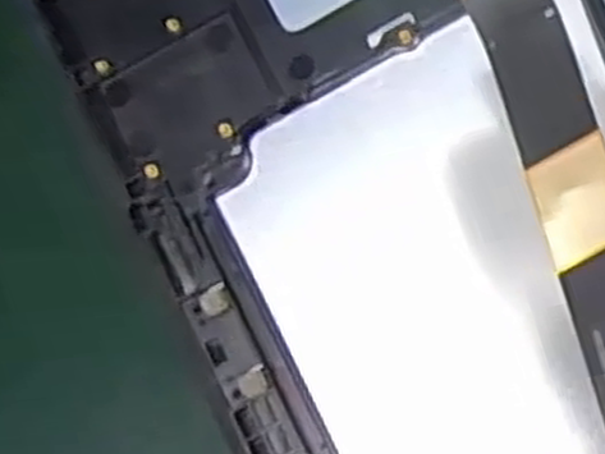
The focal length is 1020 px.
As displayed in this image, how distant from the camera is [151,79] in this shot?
18.4 cm

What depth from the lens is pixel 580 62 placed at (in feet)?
0.535

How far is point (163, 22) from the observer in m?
0.184

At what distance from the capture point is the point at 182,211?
0.178 metres

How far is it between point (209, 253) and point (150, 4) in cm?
4.6

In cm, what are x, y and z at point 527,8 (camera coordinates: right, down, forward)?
(3.7, -3.6, 16.7)

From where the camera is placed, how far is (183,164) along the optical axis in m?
0.180

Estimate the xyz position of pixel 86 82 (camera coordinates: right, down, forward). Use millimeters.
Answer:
(-37, -25, 188)

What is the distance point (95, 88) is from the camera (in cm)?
18.7

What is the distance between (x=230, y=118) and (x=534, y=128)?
0.051m

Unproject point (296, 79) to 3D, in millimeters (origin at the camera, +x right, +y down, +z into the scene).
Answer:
(-1, -25, 179)

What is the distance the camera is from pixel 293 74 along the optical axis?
17.9 cm

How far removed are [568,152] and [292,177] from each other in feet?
0.182

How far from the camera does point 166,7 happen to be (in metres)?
0.185

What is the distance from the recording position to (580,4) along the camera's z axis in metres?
0.165
